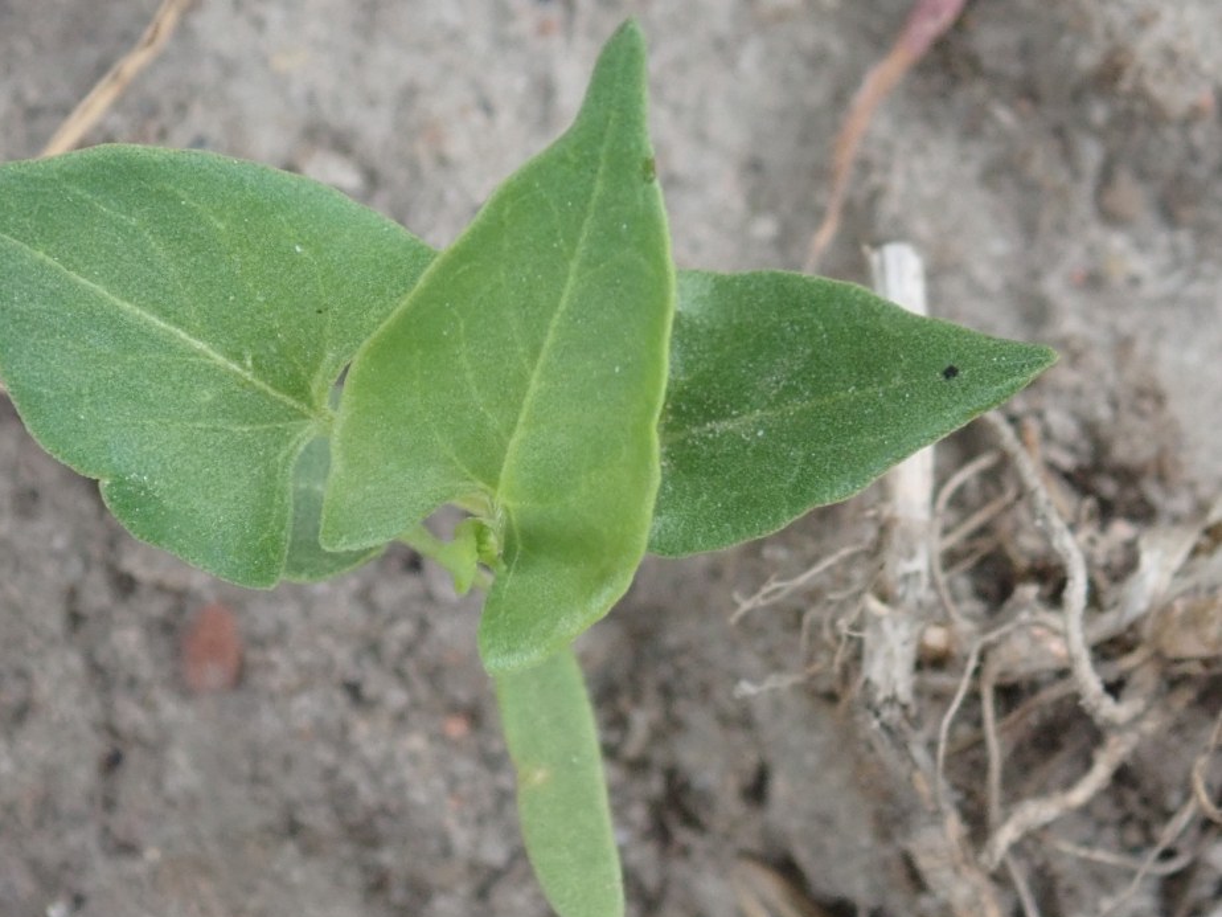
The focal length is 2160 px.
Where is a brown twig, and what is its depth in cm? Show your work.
Location: (901, 523)
Opposite edges: (901, 704), (906, 246)
Apparent size = sqrt((906 - 901)^2 + (704 - 246)^2) = 458 px
Physical size: about 2.6 cm
Distance from the camera = focal length * physical size / apparent size = 2160 * 2.6 / 458 = 12.3 cm
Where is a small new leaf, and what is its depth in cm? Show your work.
Location: (530, 381)
Opposite edges: (486, 662), (630, 23)
Apparent size = sqrt((630 - 486)^2 + (662 - 23)^2) = 655 px
Physical size: about 2.9 cm
Distance from the camera = focal length * physical size / apparent size = 2160 * 2.9 / 655 = 9.6 cm
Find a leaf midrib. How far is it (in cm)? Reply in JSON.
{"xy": [140, 312], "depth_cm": 10.3}
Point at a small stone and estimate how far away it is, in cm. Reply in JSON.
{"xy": [212, 651], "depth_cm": 13.2}
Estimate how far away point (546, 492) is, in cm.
10.0
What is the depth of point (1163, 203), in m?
0.138
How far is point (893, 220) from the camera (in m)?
0.137
